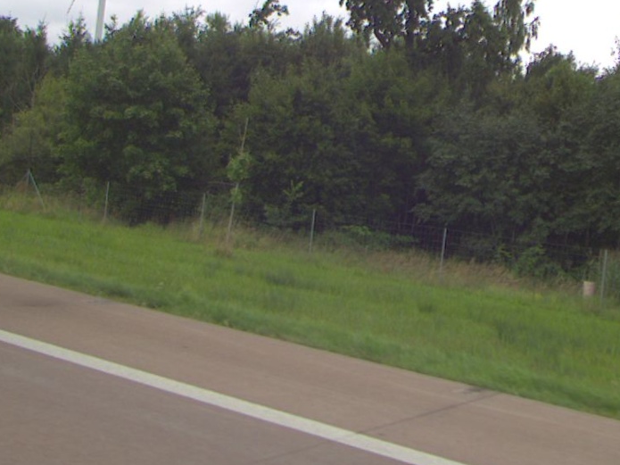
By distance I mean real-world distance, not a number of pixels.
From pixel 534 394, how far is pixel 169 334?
373 centimetres

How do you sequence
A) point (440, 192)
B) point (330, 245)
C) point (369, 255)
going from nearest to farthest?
point (369, 255), point (330, 245), point (440, 192)

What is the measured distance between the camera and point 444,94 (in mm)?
45000

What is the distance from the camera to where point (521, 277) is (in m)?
33.2

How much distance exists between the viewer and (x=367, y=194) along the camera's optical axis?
41353 millimetres

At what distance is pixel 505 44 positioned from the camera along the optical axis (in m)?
46.2

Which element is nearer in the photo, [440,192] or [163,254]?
[163,254]

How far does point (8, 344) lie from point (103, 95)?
35.6m

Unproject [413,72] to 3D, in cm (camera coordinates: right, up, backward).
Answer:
(590, 871, -4946)

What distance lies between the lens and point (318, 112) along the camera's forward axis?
3896 cm

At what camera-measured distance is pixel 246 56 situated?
68938 mm

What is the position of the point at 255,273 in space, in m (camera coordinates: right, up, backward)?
(-1.36, -0.98, -22.33)

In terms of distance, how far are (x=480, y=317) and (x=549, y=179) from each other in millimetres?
19010

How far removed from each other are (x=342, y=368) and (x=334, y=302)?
33.1ft

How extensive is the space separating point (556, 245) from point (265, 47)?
115 ft

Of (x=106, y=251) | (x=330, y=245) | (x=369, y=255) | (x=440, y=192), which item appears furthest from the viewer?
(x=440, y=192)

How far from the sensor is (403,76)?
41.9m

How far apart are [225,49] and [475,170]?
3291 cm

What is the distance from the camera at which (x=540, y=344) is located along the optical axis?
1541 centimetres

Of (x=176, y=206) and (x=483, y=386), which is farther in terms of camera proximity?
(x=176, y=206)

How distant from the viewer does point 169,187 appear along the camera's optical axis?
135 ft

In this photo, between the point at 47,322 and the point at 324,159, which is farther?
the point at 324,159

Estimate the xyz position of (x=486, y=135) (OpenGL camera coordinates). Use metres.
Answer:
(7.55, 4.01, -37.11)
